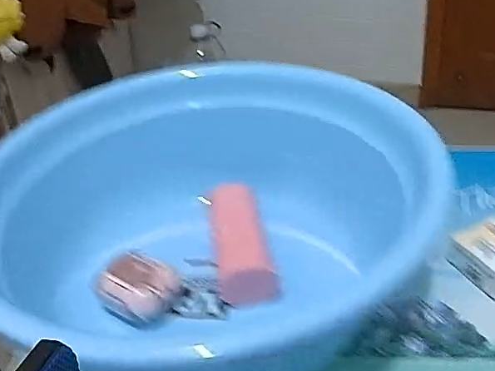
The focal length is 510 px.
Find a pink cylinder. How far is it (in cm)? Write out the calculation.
Pixel: (249, 279)
Opposite edges: (213, 248), (265, 239)
Apparent size = sqrt((265 - 213)^2 + (248 - 239)^2) = 53 px
Physical size ≈ 3.1 cm
Distance from the camera = focal length * physical size / apparent size = 510 * 3.1 / 53 = 29.8 cm
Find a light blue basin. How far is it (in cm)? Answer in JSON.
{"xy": [350, 177], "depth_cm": 31.6}
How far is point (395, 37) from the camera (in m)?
1.571
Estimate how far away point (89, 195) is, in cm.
32.3
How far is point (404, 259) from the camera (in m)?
0.181
